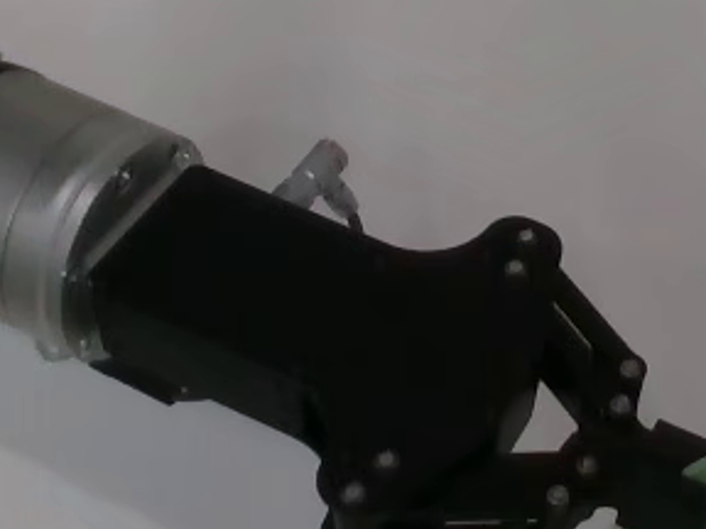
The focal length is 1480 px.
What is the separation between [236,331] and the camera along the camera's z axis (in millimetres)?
309

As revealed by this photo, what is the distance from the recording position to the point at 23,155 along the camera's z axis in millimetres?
319

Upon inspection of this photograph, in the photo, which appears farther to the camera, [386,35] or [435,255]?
[386,35]

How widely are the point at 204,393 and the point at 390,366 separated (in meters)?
0.04

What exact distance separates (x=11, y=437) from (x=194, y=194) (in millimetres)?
183

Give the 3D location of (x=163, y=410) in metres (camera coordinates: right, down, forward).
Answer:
(-0.061, 0.047, 0.490)

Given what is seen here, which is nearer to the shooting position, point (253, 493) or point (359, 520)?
point (359, 520)

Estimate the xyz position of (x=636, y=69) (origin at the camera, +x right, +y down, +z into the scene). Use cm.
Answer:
(11.3, -7.9, 59.2)

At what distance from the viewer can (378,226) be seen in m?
0.54

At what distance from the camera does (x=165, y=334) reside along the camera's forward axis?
314mm

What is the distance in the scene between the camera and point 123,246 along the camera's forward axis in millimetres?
322

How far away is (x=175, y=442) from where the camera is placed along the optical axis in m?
0.48

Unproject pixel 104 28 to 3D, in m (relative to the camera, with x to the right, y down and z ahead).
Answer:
(-0.095, -0.092, 0.601)

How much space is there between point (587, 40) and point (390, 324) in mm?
323

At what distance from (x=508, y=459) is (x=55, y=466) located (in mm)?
217

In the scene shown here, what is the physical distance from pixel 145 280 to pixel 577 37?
330 mm

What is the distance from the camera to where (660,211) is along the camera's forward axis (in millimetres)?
544

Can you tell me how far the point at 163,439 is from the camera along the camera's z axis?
1.583ft

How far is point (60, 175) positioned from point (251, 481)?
18.0 centimetres

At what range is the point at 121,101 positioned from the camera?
577 mm

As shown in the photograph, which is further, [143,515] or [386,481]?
[143,515]
